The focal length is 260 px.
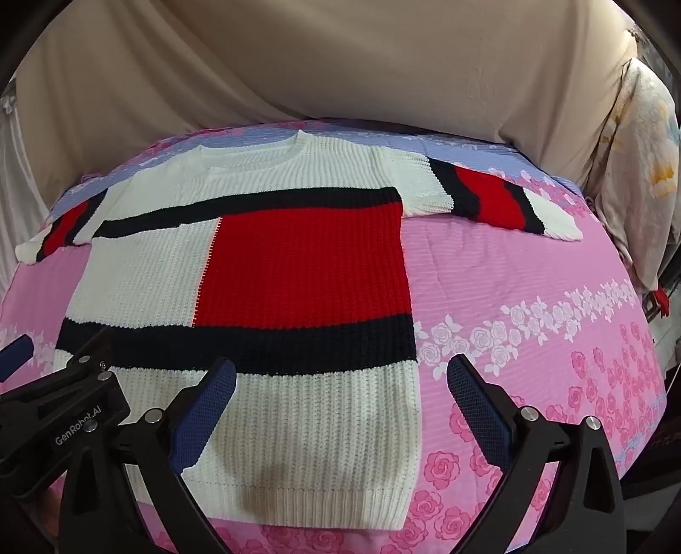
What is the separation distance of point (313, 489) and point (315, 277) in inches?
7.67

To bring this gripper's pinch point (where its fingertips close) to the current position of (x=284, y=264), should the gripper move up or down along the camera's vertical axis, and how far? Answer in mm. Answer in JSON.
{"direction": "up", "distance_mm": 59}

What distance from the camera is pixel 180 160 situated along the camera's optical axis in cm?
39.4

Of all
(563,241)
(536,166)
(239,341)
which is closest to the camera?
(239,341)

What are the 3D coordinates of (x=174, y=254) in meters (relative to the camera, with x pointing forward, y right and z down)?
(0.272, -0.200, -0.037)

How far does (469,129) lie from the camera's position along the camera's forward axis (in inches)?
19.60

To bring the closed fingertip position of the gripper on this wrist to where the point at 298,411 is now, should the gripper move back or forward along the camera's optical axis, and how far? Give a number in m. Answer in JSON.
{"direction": "forward", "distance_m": 0.061}

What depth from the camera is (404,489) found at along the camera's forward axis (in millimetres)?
153

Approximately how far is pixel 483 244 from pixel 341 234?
196mm

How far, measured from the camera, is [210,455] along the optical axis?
161mm

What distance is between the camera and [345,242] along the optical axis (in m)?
0.291

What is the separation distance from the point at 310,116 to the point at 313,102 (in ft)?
0.149

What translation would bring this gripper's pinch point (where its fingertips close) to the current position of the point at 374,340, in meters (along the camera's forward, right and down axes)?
(0.098, 0.029, 0.012)

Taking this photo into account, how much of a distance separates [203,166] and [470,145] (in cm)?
58.9

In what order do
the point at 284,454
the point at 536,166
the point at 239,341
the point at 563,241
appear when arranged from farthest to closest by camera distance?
the point at 536,166, the point at 563,241, the point at 239,341, the point at 284,454

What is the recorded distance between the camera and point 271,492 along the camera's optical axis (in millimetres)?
151

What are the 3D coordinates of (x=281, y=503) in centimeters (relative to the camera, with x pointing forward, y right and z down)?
(14.7, -4.4, 16.6)

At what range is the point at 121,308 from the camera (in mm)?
223

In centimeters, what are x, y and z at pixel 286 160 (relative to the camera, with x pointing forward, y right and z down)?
(39.3, -8.8, -20.5)

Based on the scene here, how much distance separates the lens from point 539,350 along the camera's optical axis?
237 millimetres

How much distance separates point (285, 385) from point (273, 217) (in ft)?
0.665

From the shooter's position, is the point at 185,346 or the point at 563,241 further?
the point at 563,241

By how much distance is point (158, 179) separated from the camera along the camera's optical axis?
365 mm

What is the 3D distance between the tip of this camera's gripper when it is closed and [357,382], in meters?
0.088

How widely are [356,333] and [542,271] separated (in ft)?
0.983

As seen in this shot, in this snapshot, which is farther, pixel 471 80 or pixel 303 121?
pixel 303 121

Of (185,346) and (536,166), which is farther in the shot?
(536,166)
